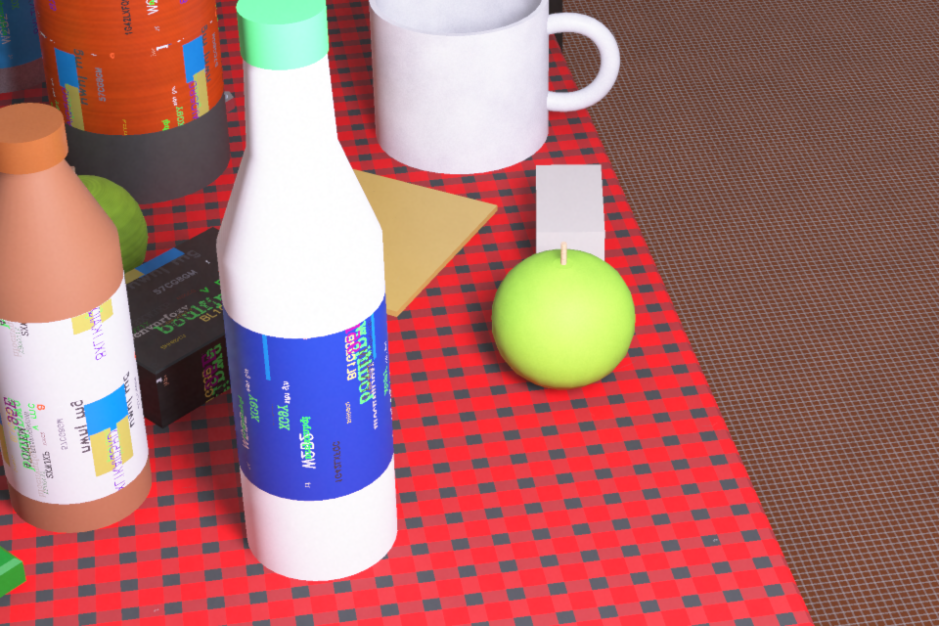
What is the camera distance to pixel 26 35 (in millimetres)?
1119

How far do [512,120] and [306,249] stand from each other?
0.342 m

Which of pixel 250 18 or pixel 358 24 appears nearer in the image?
pixel 250 18

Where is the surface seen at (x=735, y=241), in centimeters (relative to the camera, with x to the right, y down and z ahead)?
(33.3, -9.0, 257.8)

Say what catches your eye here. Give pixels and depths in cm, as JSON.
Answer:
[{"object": "block", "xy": [569, 208], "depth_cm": 95.6}, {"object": "mug", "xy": [472, 79], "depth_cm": 101.9}]

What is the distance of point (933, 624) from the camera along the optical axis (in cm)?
200.3

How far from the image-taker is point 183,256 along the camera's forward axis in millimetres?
934

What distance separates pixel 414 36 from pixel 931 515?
1.281 metres

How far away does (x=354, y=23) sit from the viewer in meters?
1.192

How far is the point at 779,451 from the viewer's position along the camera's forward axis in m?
2.229

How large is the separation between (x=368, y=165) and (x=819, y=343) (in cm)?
141.6

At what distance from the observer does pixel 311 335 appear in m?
0.732

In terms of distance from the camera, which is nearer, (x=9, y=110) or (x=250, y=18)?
(x=250, y=18)

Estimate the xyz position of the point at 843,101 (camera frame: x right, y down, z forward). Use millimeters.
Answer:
(522, -295, 2870)

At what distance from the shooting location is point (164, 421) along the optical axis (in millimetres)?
877

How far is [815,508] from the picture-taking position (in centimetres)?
215.0

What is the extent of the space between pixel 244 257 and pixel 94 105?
30.7 cm

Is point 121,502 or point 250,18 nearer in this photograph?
point 250,18
